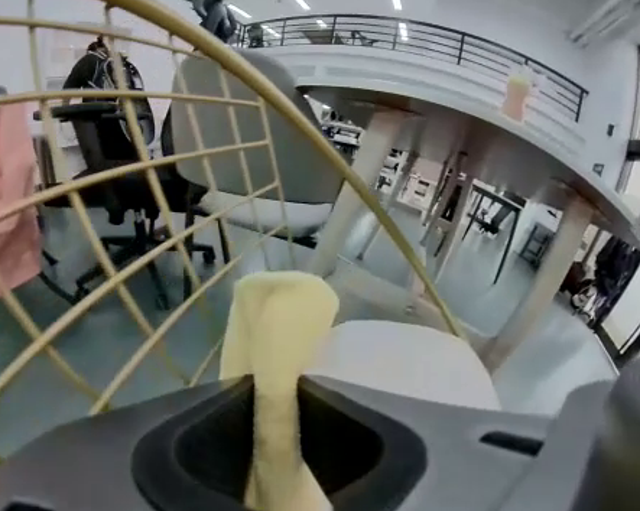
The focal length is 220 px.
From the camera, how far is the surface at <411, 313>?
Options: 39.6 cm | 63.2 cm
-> 39.6 cm
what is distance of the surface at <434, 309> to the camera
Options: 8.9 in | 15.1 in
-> 15.1 in
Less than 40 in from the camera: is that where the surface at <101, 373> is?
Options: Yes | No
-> Yes
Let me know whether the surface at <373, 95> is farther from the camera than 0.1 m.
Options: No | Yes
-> Yes
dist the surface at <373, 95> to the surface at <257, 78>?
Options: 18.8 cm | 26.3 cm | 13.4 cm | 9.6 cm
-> 18.8 cm
